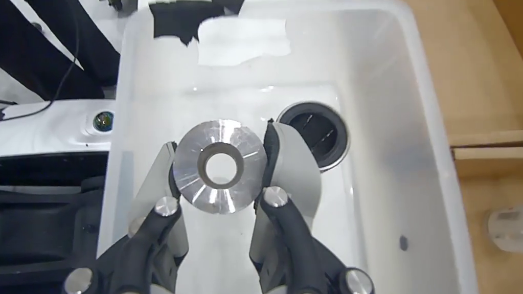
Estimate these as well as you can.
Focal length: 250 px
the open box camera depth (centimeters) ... 26.8
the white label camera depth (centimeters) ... 19.7
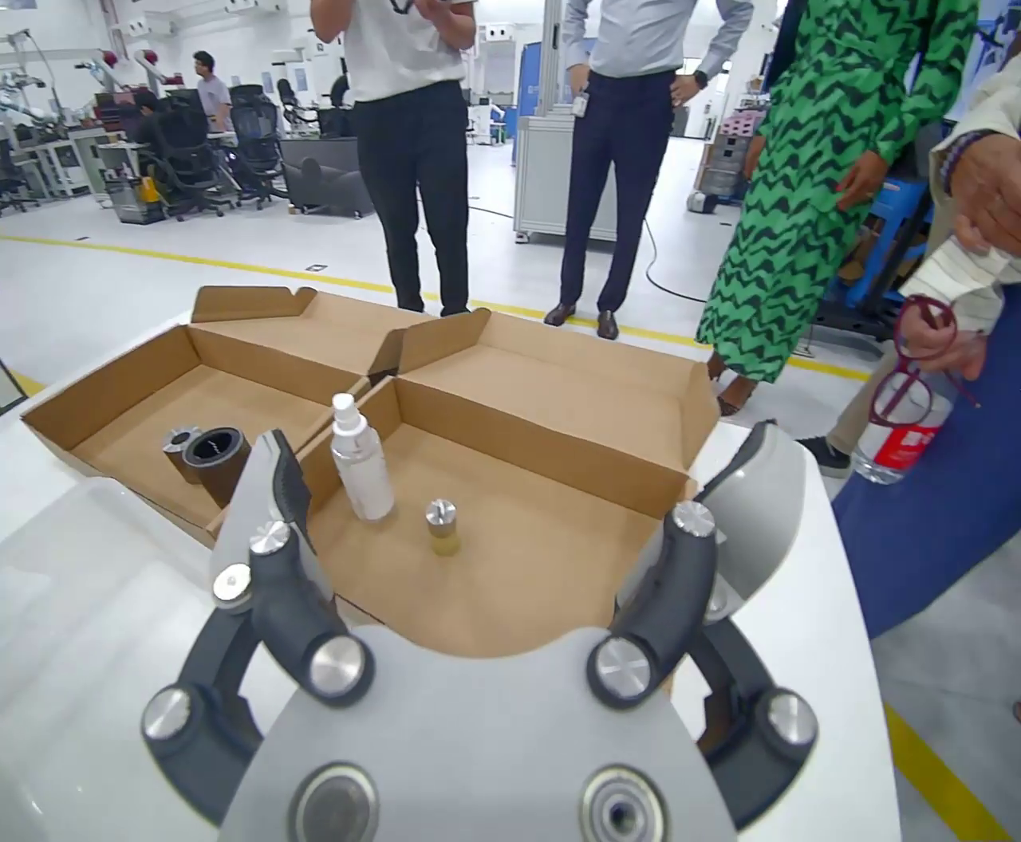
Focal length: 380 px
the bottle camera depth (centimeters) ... 31.6
